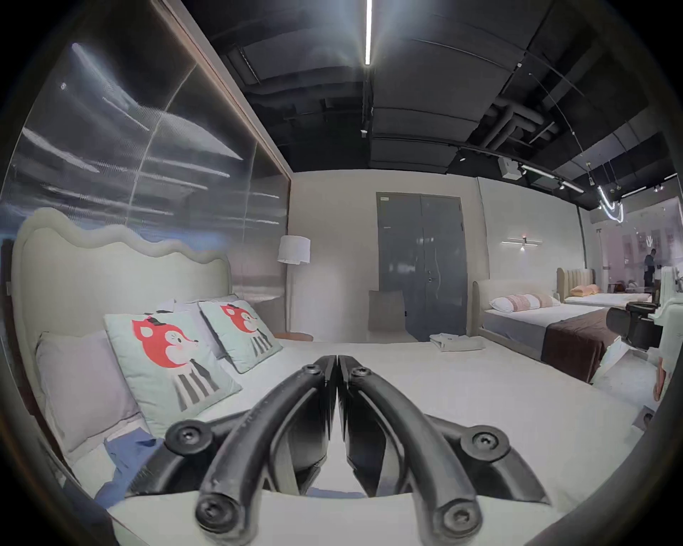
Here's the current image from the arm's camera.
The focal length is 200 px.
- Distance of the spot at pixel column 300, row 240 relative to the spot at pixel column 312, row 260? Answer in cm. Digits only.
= 78.4
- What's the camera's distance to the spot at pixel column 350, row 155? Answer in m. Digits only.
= 3.053
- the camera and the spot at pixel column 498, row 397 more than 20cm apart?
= yes
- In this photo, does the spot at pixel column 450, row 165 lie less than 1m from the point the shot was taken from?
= no
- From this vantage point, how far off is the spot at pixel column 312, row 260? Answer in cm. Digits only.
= 298.3
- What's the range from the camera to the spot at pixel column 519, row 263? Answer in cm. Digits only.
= 268.3
